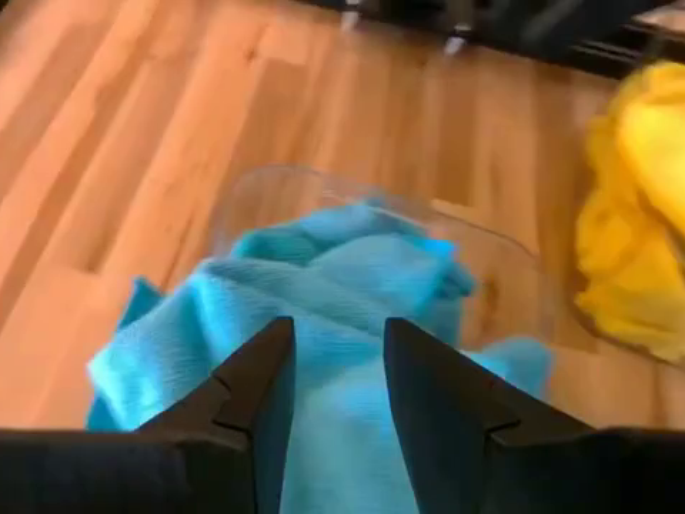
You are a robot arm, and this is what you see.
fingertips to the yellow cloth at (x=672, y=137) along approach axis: 7.0 in
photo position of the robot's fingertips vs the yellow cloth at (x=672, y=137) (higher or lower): lower
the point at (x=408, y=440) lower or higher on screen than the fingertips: lower
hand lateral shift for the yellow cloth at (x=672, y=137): right by 8.0 in
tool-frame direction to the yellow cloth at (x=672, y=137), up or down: up
